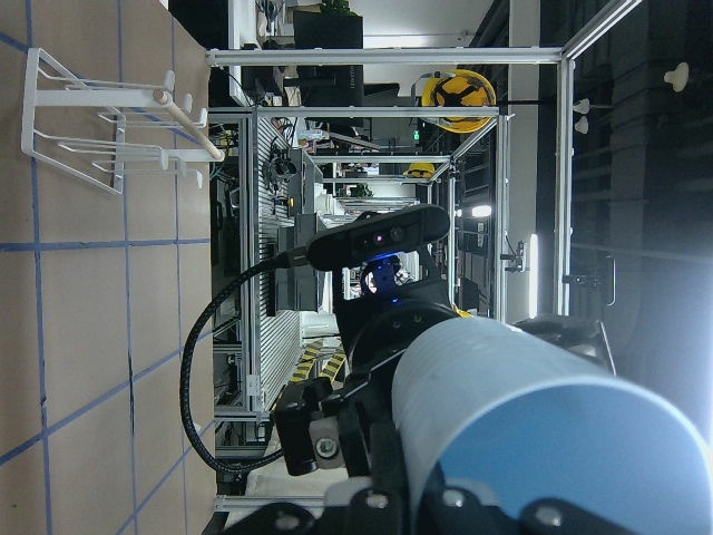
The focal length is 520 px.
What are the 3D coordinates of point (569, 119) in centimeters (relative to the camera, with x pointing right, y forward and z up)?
(52.4, 128.8, 37.4)

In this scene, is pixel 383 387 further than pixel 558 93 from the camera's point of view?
No

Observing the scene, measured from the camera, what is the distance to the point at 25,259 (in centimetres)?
62.7

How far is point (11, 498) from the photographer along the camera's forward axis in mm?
602

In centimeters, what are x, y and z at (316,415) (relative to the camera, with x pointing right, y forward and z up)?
(-1.7, 21.1, -5.9)

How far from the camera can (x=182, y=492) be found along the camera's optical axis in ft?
3.799

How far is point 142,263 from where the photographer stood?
949mm

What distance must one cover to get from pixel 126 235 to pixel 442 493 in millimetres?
886

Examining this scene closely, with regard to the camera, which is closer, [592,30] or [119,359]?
[119,359]

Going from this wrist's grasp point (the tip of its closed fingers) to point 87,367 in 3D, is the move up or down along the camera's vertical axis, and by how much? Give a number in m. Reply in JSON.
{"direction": "down", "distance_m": 0.088}

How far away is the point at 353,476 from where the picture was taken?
0.613 feet

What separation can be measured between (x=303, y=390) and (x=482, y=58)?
126.8 cm

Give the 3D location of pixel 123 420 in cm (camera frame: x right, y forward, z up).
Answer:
(-40.4, 88.3, -25.8)

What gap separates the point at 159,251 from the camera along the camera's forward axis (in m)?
1.031

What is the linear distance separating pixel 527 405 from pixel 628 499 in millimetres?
40

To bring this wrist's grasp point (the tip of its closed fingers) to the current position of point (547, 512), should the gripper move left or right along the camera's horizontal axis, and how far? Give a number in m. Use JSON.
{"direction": "right", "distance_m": 0.026}

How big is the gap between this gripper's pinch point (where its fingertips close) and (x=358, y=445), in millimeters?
33

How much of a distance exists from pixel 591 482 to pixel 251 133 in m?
1.855

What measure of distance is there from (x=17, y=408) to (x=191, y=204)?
683mm

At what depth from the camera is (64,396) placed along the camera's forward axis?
2.322ft

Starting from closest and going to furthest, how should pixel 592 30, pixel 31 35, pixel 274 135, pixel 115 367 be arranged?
pixel 31 35
pixel 115 367
pixel 592 30
pixel 274 135

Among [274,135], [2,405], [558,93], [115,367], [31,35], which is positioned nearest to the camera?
[2,405]

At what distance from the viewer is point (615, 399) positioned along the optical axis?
148 millimetres

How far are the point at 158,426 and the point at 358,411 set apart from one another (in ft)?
3.113

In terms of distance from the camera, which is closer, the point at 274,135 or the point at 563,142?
the point at 563,142

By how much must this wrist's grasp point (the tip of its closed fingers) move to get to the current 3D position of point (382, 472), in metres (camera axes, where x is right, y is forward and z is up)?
(-0.007, -0.033, 0.008)

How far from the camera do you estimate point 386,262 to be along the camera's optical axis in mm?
299
